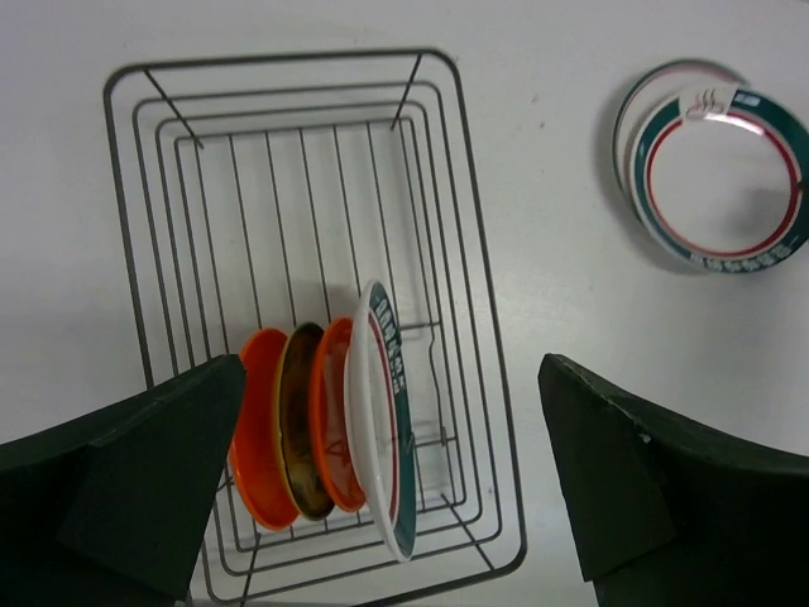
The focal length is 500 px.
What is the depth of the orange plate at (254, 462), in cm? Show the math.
Physical size ≈ 13.1 cm
Opposite edges: (253, 335), (266, 526)
Apparent size = √((266 - 253)² + (526 - 335)²) = 191 px
Distance = focal length × physical size / apparent size = 500 × 13.1 / 191 = 34.3 cm
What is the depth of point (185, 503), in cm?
11.0
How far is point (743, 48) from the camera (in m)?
0.536
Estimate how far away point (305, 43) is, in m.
0.453
